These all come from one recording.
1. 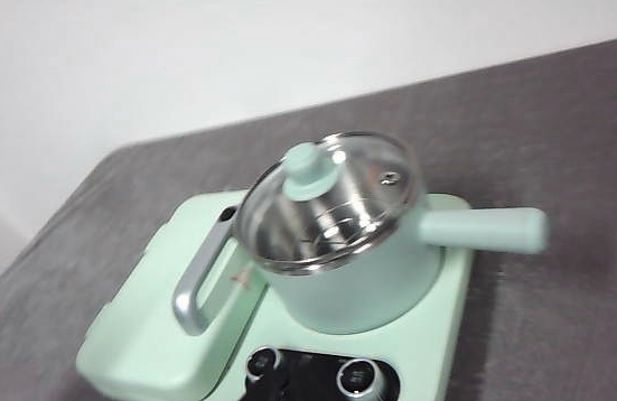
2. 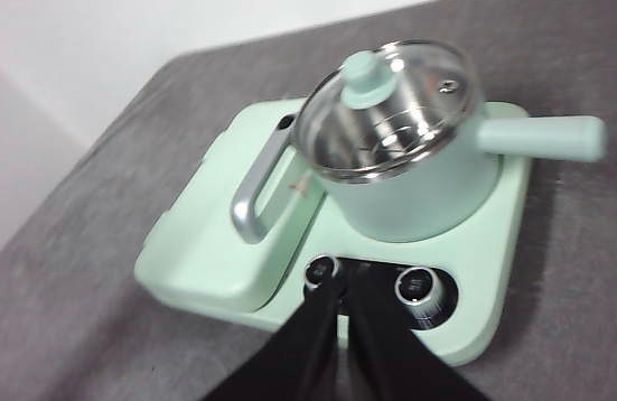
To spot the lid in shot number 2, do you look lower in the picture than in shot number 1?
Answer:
No.
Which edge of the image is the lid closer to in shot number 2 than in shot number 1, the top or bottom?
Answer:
Top.
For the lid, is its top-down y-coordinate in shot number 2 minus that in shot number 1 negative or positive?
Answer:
Negative.
